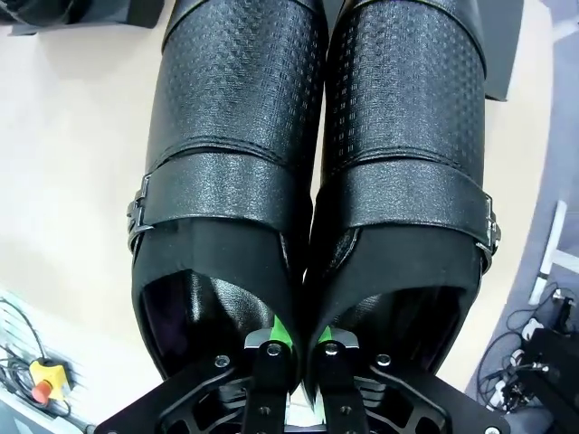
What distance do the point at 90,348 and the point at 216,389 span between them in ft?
1.980

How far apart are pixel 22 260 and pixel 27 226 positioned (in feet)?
0.186

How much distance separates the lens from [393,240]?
0.318ft

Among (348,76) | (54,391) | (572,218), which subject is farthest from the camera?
(572,218)

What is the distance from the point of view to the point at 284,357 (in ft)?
0.332

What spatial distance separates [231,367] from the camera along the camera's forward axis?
99 millimetres

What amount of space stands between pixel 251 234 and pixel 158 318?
5.8 cm

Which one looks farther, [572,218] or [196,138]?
[572,218]

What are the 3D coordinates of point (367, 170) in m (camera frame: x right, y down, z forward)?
(0.026, -0.017, 0.105)

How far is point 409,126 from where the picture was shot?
10.4 centimetres

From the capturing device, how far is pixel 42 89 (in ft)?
1.077

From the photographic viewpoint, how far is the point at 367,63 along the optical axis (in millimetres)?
114

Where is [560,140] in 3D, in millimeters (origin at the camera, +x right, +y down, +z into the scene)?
(1213, -369, 1073)

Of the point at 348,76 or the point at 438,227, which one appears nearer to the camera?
the point at 438,227

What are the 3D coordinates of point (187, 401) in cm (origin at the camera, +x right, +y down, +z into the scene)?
(-3.1, 5.3, 8.4)

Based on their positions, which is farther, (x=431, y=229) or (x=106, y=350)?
(x=106, y=350)

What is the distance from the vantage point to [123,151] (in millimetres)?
333

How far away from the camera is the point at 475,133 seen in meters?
0.111

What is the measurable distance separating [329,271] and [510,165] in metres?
0.325

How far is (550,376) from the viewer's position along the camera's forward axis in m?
0.910

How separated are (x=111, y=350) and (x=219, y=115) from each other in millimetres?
592

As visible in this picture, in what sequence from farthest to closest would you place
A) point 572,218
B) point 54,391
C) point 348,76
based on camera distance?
point 572,218, point 54,391, point 348,76

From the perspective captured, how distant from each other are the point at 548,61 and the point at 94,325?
0.693 metres
